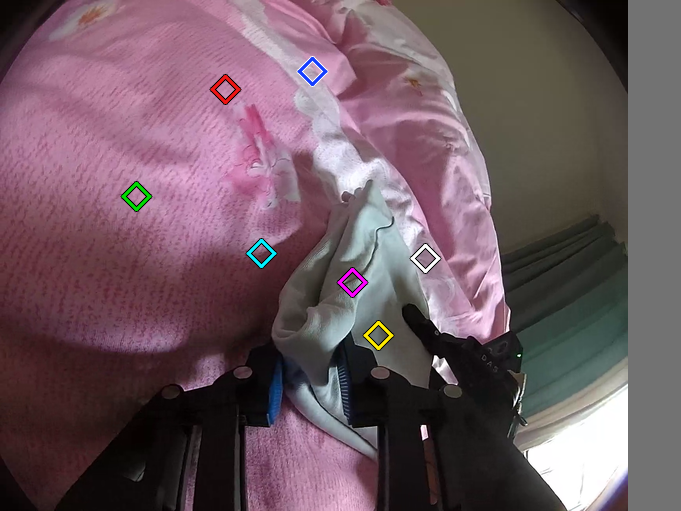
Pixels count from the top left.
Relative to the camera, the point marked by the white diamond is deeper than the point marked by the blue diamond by four inches.
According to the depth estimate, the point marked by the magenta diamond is five inches from the camera.
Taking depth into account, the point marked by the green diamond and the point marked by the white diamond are thirteen inches apart.
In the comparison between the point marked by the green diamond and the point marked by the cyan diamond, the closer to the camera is the point marked by the green diamond.
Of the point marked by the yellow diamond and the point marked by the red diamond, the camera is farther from the point marked by the yellow diamond.
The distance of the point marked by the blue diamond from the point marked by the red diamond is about seven inches.
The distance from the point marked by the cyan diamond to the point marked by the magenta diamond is two inches.
